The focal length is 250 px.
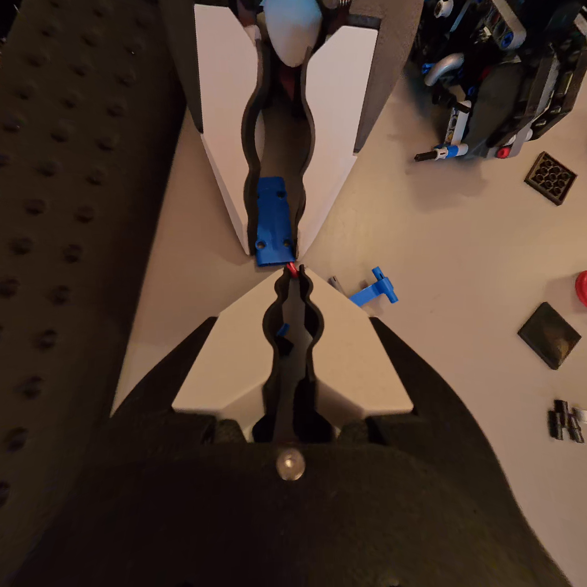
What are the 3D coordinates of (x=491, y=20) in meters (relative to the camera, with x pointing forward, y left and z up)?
(0.130, -0.105, 0.144)

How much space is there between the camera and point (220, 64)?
0.324 feet

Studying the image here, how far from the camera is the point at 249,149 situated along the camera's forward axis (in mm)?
121

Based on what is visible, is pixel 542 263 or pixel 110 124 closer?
pixel 110 124

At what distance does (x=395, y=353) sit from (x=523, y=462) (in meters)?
0.15

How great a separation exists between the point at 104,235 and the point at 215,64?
96 mm

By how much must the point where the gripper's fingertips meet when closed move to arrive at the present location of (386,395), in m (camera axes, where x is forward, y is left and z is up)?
(-0.086, -0.025, -0.043)

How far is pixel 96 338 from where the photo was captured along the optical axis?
123 mm

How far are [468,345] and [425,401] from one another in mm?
121

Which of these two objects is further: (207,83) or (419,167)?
(419,167)

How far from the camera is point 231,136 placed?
0.11 m

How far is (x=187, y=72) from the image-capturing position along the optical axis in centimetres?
10.1

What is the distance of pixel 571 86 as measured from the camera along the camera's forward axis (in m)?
0.13

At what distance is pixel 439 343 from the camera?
15.6 cm

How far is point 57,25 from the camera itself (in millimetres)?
143

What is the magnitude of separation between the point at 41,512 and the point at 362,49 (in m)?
0.23

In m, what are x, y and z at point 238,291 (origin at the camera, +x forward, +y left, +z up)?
(0.149, 0.034, 0.001)

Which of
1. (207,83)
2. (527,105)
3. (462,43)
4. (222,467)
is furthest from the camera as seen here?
(462,43)

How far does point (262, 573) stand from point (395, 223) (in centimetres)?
17.5

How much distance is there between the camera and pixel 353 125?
0.11 meters

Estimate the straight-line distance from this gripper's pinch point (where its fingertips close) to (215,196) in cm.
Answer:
6.9

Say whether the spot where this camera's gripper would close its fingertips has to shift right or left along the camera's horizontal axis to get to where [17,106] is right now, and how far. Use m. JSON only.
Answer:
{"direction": "left", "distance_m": 0.148}

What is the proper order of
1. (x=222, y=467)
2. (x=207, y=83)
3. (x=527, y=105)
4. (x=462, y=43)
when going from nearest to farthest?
(x=222, y=467) → (x=207, y=83) → (x=527, y=105) → (x=462, y=43)

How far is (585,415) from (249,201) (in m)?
0.24

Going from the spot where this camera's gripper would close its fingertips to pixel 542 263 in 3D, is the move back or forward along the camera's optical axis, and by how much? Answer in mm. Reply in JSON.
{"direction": "forward", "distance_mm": 22}

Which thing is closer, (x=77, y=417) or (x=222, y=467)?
(x=222, y=467)

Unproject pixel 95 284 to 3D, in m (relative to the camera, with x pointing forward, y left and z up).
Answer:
(0.125, 0.100, 0.004)
